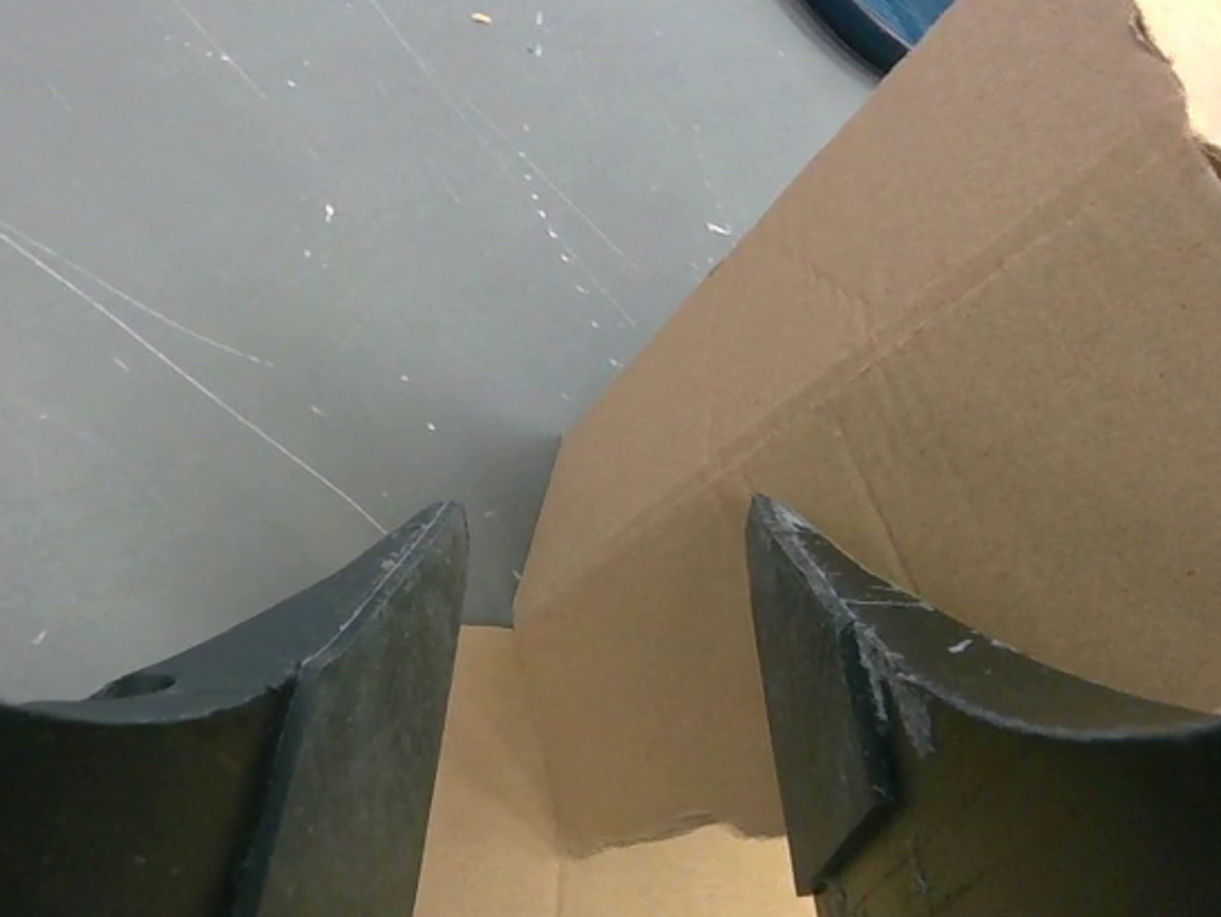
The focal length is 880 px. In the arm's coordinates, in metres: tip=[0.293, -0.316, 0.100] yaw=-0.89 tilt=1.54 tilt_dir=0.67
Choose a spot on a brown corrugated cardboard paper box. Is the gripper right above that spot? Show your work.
Brown corrugated cardboard paper box: pixel (1000, 345)
Going straight down, the gripper lands at: (444, 680)
Offset right in the image ≈ 0.027 m
Offset up in the image ≈ 0.000 m
Image right, in the arm's axes = (cos(yaw), sin(yaw)) = (cos(-0.89), sin(-0.89)) = (0.629, -0.777)
Image up, in the arm's axes = (-sin(yaw), cos(yaw)) = (0.777, 0.629)
Move = offset right × image right + offset up × image up = 0.027 × (0.629, -0.777) + 0.000 × (0.777, 0.629) = (0.017, -0.021) m
Goal = tip + move = (0.293, -0.316) + (0.017, -0.021) = (0.310, -0.337) m
Length of the move = √(0.017² + (-0.021)²) = 0.027 m
Lined up (within 0.02 m)? 0.027 ≥ 0.02, so no
